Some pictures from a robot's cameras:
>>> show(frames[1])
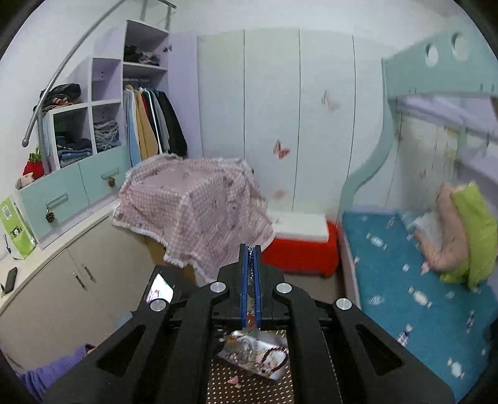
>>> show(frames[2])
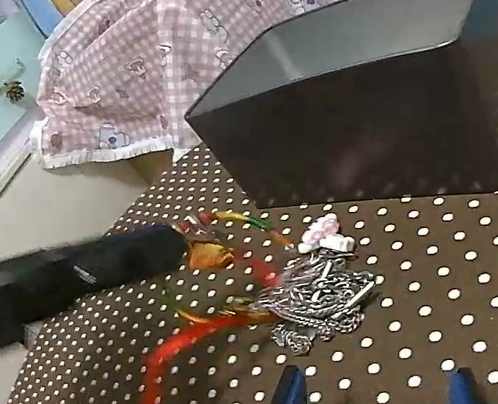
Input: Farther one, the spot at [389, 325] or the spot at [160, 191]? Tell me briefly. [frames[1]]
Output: The farther one is the spot at [160, 191].
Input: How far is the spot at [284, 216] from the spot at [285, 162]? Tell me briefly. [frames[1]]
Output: 41 cm or so.
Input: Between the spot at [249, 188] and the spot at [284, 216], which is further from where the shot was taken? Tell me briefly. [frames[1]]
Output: The spot at [284, 216] lies farther out.
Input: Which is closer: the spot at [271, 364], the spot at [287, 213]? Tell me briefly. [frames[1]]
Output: That's the spot at [271, 364].
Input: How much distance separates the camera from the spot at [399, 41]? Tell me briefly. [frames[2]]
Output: The spot at [399, 41] sits about 15 cm away.
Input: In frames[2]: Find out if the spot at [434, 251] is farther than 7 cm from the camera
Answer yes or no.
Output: yes
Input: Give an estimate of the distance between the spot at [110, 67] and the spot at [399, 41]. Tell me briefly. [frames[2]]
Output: They're about 88 cm apart.
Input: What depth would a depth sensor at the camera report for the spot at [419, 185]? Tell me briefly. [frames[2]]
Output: Close to 18 cm.
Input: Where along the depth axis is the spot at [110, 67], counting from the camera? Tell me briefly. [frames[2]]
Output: Looks like 92 cm.
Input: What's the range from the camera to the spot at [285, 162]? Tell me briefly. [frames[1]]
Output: 138 cm from the camera.
